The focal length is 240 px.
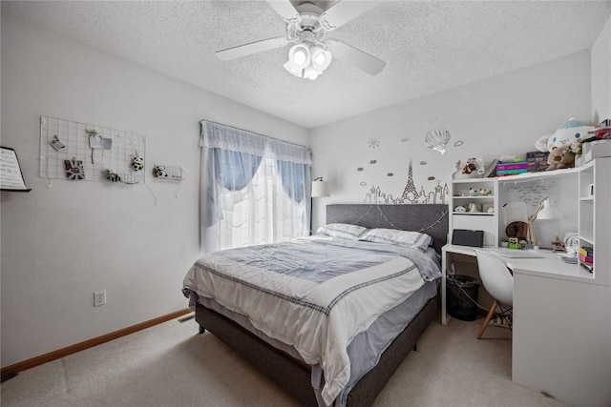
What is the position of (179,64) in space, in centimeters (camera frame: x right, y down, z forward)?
(-127, -140, 238)

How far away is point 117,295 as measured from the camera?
7.30 ft

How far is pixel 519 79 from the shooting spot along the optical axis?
244 cm

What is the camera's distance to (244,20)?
179 centimetres

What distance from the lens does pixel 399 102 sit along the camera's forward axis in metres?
3.25

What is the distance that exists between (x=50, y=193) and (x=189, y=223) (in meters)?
1.16

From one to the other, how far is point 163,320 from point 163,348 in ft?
1.81

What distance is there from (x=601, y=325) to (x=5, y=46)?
429 centimetres

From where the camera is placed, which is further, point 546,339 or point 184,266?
point 184,266

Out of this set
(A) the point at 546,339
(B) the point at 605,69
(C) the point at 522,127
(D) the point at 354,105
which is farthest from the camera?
(D) the point at 354,105

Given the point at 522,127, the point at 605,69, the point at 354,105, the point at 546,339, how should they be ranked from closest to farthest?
the point at 546,339, the point at 605,69, the point at 522,127, the point at 354,105

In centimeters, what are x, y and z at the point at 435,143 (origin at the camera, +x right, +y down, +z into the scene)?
(163, -75, 297)

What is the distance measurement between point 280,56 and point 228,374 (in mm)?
2675

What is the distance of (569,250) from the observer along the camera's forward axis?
6.34ft

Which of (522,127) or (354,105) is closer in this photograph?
(522,127)

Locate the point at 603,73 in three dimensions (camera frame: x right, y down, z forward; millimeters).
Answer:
(2322, -1010, 1851)

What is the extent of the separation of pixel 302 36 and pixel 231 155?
1.88m

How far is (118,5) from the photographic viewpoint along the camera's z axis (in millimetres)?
1680

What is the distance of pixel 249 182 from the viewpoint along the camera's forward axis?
11.0 feet

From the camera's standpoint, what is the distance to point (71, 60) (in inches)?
79.4

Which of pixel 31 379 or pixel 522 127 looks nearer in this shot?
pixel 31 379

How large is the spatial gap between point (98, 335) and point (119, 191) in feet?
4.26

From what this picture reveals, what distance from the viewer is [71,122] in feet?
6.60
